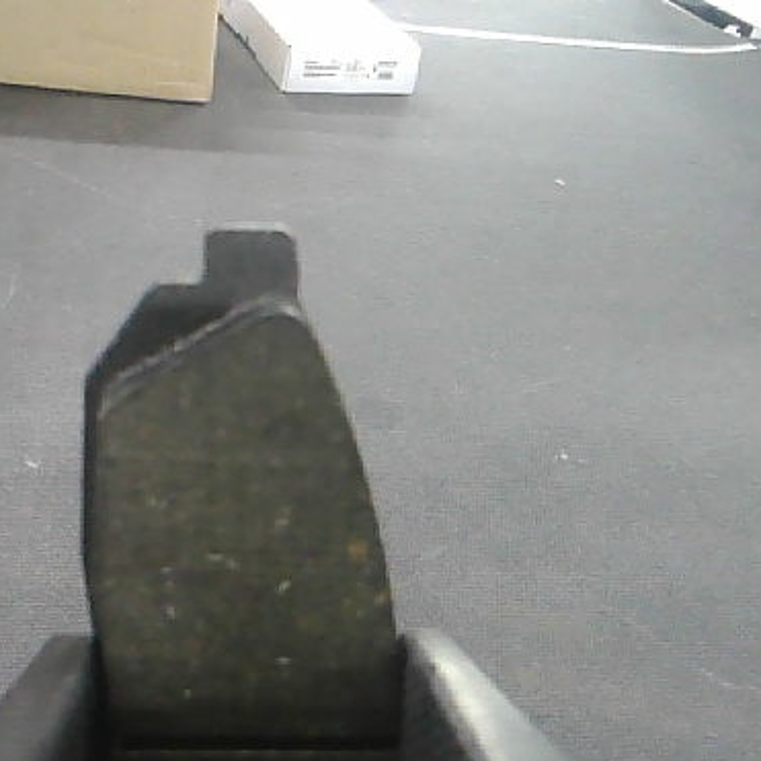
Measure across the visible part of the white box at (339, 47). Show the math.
True size ≈ 17.9 cm
Edge pixels: (247, 47), (417, 47)
Size in pixels = 417 - 247 = 170 px
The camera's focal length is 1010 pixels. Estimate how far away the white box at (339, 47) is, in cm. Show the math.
Depth = focal length · true size / size in pixels = 1010 · 17.9 / 170 = 106.3 cm
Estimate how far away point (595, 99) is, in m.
1.076
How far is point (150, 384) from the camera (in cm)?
11.2
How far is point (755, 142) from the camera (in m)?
1.010
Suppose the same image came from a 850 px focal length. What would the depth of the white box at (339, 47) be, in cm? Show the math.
Depth = focal length · true size / size in pixels = 850 · 17.9 / 170 = 89.5 cm
